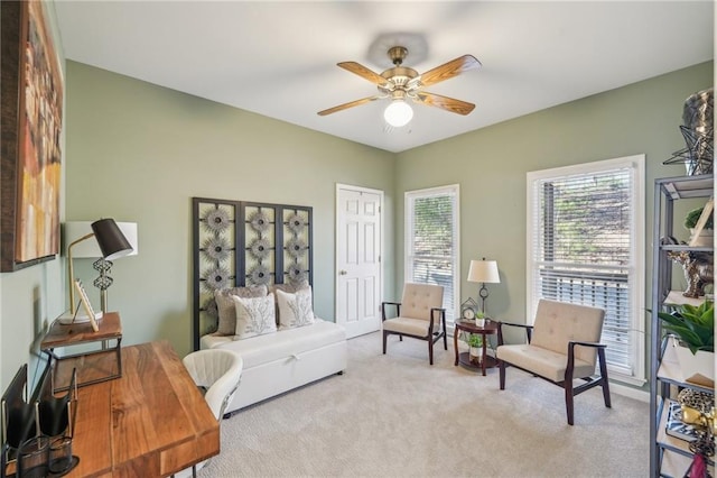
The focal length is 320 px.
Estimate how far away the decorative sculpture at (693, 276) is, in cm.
184.1
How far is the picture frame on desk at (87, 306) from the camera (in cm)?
160.8
